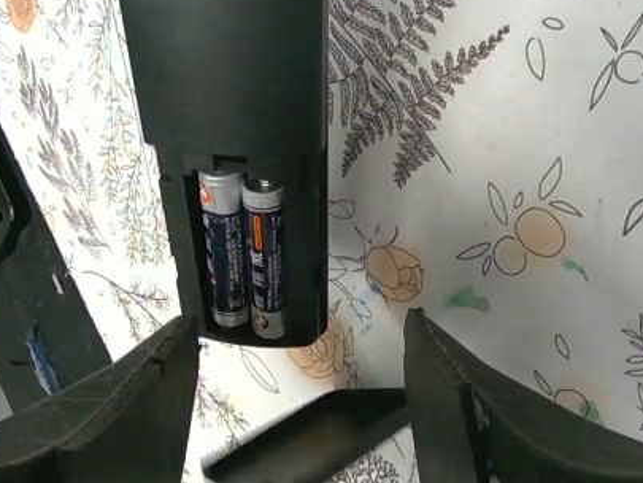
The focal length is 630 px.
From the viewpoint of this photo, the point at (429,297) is 0.174 metres away.
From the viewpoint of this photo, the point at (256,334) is 0.155 metres away.
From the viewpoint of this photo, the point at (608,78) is 0.138 metres away.
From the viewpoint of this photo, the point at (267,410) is 0.221 metres away.
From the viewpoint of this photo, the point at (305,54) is 0.114 metres away.
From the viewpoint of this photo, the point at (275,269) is 0.142 metres away.
